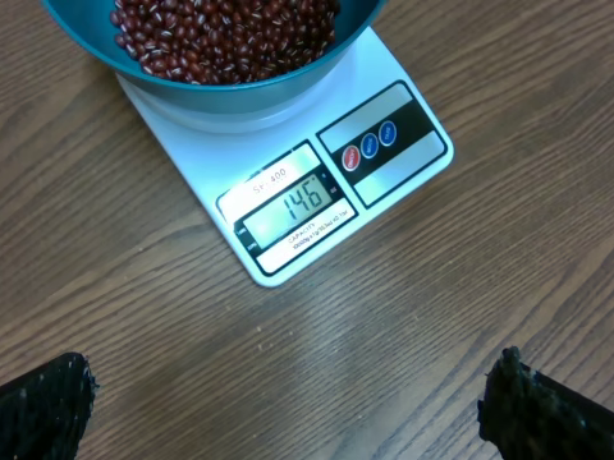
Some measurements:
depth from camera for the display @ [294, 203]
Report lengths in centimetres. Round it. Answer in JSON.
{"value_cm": 25}
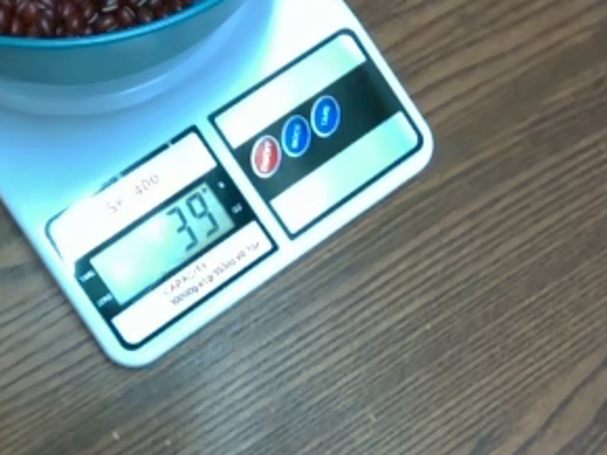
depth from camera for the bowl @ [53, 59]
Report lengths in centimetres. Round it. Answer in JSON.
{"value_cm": 17}
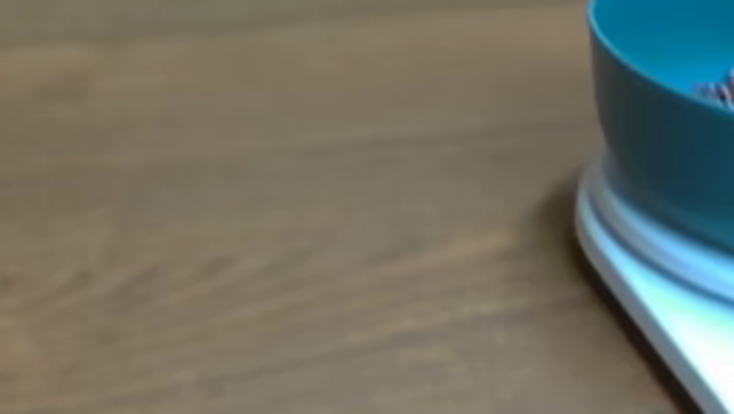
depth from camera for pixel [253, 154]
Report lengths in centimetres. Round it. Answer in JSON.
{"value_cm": 47}
